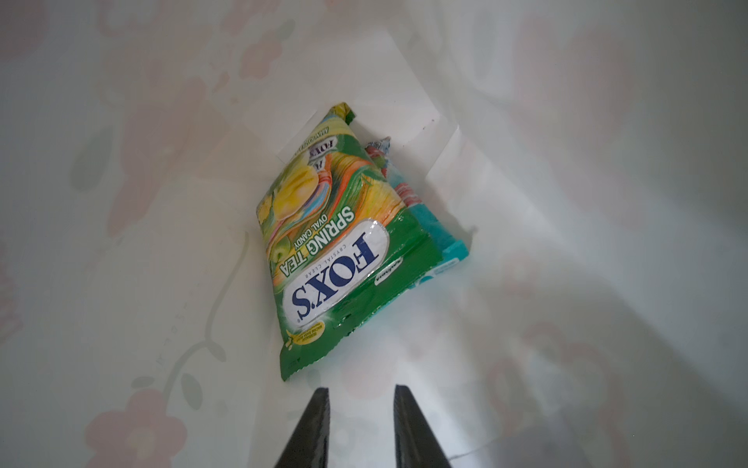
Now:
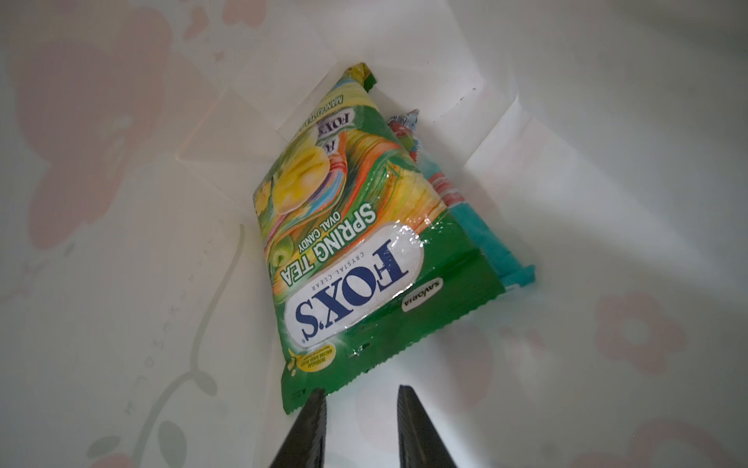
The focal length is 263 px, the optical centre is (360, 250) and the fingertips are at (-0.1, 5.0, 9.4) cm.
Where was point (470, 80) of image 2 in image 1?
[429, 114]
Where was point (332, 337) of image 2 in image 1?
[321, 315]
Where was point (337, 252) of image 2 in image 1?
[325, 246]
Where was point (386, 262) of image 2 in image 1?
[362, 250]
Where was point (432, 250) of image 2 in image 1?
[395, 238]
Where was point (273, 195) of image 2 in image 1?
[274, 206]
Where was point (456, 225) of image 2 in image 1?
[412, 218]
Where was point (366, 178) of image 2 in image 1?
[346, 187]
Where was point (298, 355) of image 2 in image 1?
[294, 334]
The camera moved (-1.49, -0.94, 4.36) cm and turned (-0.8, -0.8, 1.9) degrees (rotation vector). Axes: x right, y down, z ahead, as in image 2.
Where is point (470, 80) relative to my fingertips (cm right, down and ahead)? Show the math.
Match in image 1: (429, 114)
Lens distortion: small
With the camera's turn undone = (429, 114) rotated by (0.8, 0.8, -1.9) degrees = (429, 106)
Parallax in x = 429 - 470 = -41 px
Pixels from centre = 429 - 360 = 69 px
Depth = (focal length × move right - pixels from centre × move ahead) / parallax = (263 × (-1.49) - 69 × 4.36) / (-41) = (-391.87 - 300.84) / (-41) = -692.71 / (-41) = 16.9 cm
Right of the camera ≈ 7.0 cm
Down from the camera ≈ -10.3 cm
From the fingertips = (right, down, depth) - fingertips = (7.0, -10.3, 16.9) - (-0.1, 5.0, 9.4) = (7.1, -15.3, 7.5) cm
Between the fingers? no
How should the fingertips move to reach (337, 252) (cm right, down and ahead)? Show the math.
Match in image 1: (325, 246)
Lens distortion: small
With the camera's turn undone = (325, 246) rotated by (0.8, 0.8, -1.9) degrees = (329, 243)
Parallax in y = 243 - 252 = -9 px, too small to triangulate
Depth by eye ≈ 14.0 cm
Right of the camera = (x - centre x) × depth / focal length = (337 - 360) × 14.0 / 263 = -1.2 cm
Down from the camera = (y - centre y) × depth / focal length = (252 - 250) × 14.0 / 263 = 0.1 cm
From the fingertips = (right, down, depth) - fingertips = (-1.2, 0.1, 14.0) - (-0.1, 5.0, 9.4) = (-1.1, -4.9, 4.6) cm
Between the fingers? no
